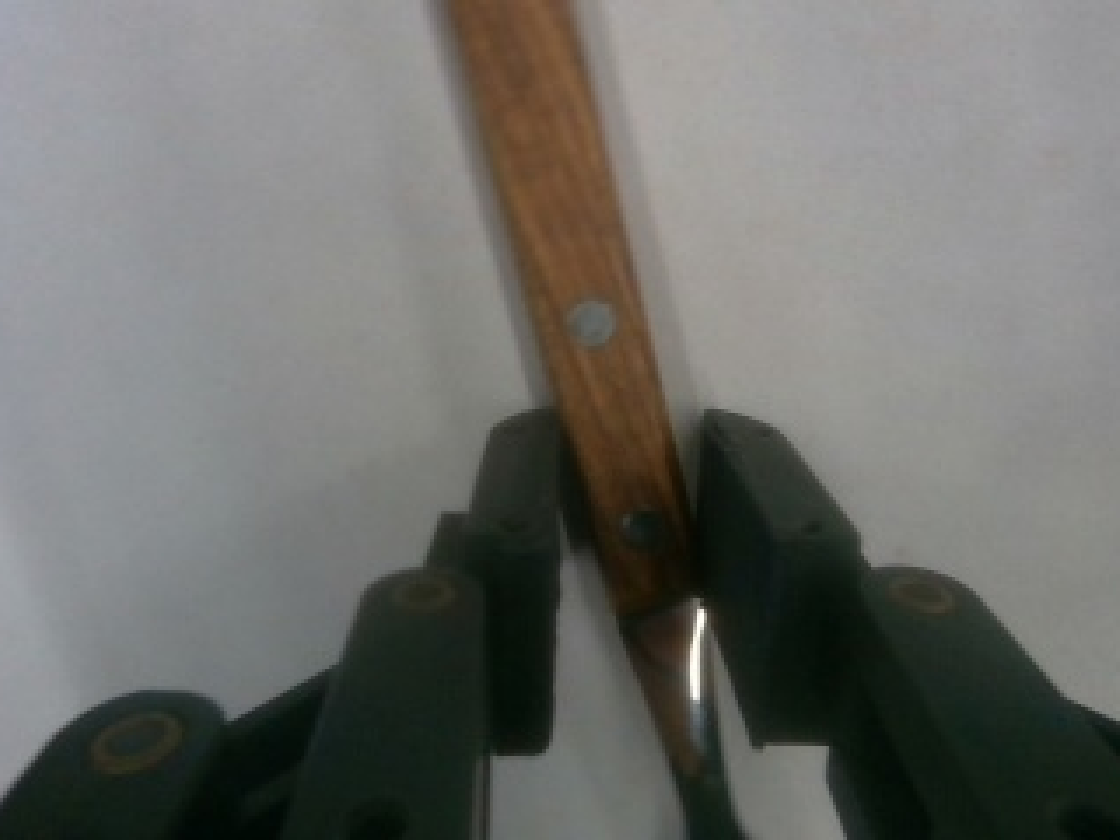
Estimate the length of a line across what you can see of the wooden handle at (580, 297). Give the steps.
Real span ≈ 1.2 cm
Endpoints: (531, 311), (636, 283)
Span in pixels = sqrt((636 - 531)^2 + (311 - 283)^2) = 109 px
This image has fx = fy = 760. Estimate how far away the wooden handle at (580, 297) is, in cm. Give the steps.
Distance from the camera = focal length * real span / span in pixels = 760 * 1.2 / 109 = 8.4 cm
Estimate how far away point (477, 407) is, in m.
0.109
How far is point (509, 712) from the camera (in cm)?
7.3
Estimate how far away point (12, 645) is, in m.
0.113
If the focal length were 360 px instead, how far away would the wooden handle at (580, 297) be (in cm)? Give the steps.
Distance from the camera = focal length * real span / span in pixels = 360 * 1.2 / 109 = 4.0 cm
